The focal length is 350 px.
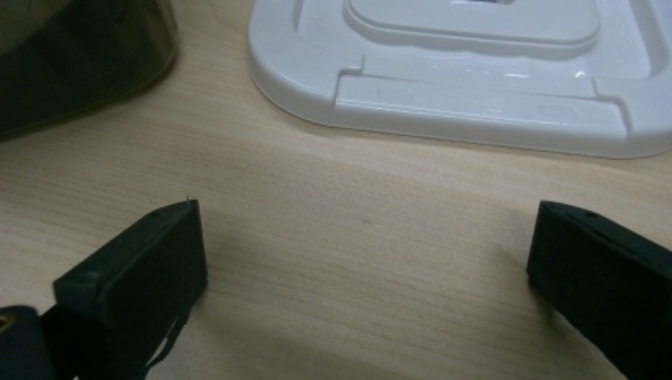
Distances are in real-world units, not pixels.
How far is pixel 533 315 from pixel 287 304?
0.067 meters

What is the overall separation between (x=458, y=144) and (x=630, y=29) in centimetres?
8.8

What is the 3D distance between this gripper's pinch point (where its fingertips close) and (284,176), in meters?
0.028

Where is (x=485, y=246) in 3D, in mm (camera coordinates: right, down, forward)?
(44, 17, 101)

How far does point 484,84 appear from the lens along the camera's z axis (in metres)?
0.119

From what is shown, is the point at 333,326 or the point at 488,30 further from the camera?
the point at 488,30

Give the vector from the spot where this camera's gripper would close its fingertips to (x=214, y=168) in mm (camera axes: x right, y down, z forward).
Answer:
(-49, -14, 2)

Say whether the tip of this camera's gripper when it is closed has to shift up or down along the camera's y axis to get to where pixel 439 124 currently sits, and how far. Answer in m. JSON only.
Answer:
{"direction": "up", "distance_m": 0.028}

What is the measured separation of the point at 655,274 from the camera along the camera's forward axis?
55 millimetres

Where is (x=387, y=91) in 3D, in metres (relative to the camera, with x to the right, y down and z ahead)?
(0.018, -0.033, 0.116)

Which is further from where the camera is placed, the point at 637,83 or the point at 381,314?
the point at 637,83

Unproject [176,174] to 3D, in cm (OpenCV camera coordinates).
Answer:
(-5.2, -0.5, 11.3)

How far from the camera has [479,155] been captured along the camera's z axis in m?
0.116

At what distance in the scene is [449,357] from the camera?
0.288ft

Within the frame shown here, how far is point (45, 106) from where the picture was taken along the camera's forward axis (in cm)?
11.2

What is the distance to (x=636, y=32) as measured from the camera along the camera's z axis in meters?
0.133

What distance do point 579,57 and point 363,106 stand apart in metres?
0.086

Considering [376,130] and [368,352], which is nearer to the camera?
[368,352]

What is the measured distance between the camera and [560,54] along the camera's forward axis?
12.6 centimetres

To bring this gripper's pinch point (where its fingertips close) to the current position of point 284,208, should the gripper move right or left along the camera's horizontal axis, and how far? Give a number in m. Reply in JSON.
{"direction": "left", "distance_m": 0.025}

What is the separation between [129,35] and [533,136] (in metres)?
0.137

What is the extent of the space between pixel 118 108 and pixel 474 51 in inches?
5.26

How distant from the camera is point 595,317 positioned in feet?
0.219

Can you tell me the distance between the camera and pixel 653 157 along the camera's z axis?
0.379 feet

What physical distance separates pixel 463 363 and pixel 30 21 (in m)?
0.144
